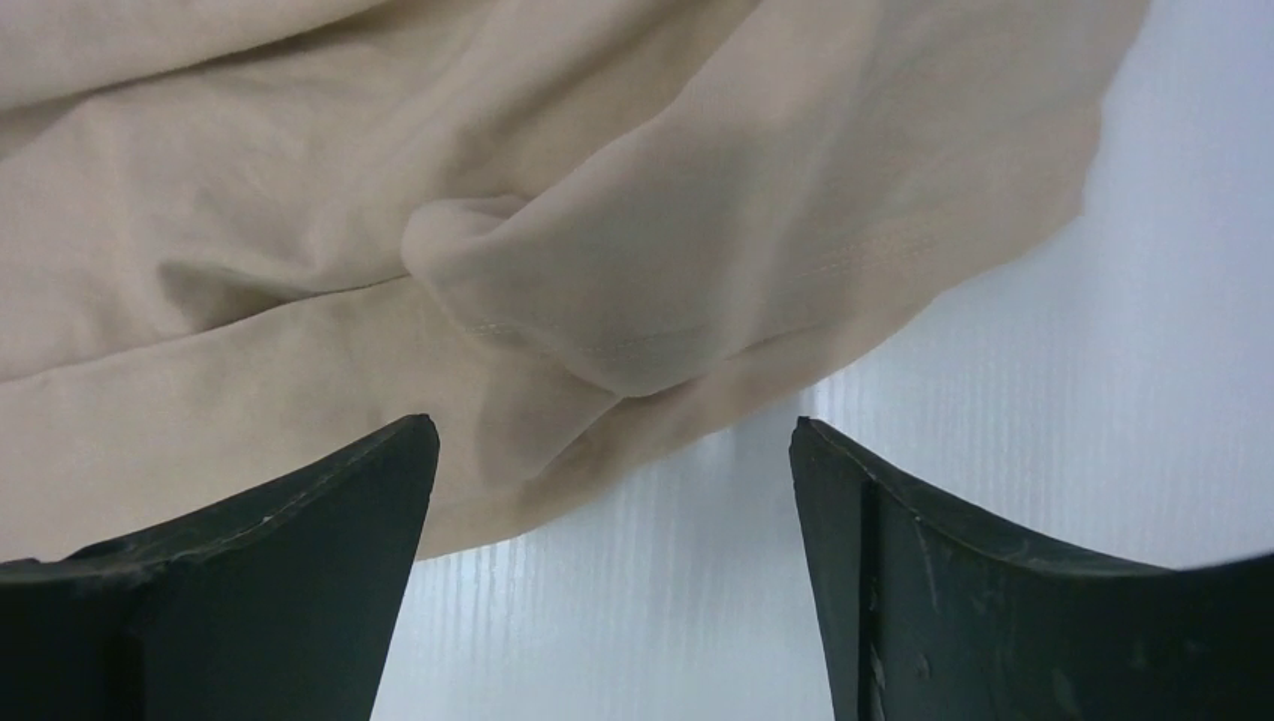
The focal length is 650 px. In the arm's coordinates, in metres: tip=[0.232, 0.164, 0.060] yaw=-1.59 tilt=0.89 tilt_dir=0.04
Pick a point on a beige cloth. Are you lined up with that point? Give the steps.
Beige cloth: at (550, 221)
Where the gripper would land if it went straight down: (622, 420)
Gap right in the picture ≈ -0.006 m
Gap up in the picture ≈ 0.044 m
Picture right, in the arm's axes = (cos(yaw), sin(yaw)) = (cos(-1.59), sin(-1.59)) = (-0.019, -1.000)
Picture up, in the arm's axes = (-sin(yaw), cos(yaw)) = (1.000, -0.019)
Move = gap right * picture right + gap up * picture up = -0.006 * (-0.019, -1.000) + 0.044 * (1.000, -0.019) = (0.044, 0.005) m
Target = tip + move = (0.232, 0.164) + (0.044, 0.005) = (0.276, 0.169) m
Distance to move = sqrt(0.044^2 + 0.005^2) = 0.044 m
Lined up (within 0.02 m)? 0.044 >= 0.02, so no
